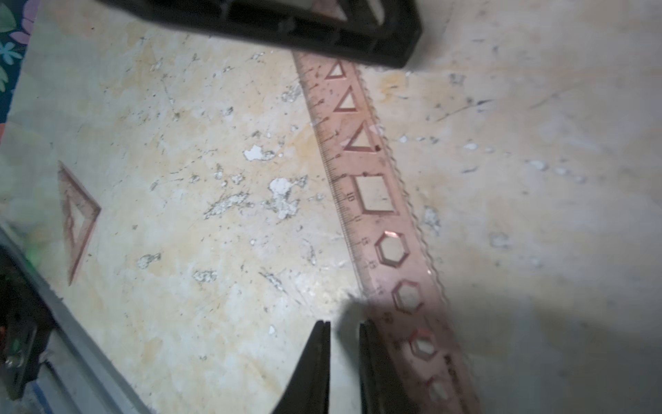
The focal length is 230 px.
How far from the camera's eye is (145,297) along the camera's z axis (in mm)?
162

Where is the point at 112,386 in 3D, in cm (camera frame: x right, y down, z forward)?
(-16.4, 12.4, 16.6)

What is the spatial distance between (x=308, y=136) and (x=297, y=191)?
2.8 centimetres

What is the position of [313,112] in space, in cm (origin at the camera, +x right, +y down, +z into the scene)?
(-1.4, -4.4, 12.2)

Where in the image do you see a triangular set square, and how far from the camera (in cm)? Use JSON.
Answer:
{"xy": [77, 214], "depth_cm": 21.6}

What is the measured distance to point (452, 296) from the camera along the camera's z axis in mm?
88

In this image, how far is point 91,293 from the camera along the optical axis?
0.192 meters

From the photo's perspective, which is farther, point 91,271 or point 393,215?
point 91,271

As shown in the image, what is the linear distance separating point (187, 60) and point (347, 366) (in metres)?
0.215

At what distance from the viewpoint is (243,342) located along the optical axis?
123mm

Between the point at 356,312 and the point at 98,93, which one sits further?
the point at 98,93

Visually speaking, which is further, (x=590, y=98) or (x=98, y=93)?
(x=98, y=93)

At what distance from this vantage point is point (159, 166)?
6.75 inches

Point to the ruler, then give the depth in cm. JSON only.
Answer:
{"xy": [376, 200], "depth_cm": 10.4}

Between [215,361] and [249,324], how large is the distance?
3.2 centimetres

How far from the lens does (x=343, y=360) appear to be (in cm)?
10.2

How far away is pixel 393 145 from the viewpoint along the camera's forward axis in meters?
0.103

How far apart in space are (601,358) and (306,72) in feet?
0.520

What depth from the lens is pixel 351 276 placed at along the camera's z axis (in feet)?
0.343
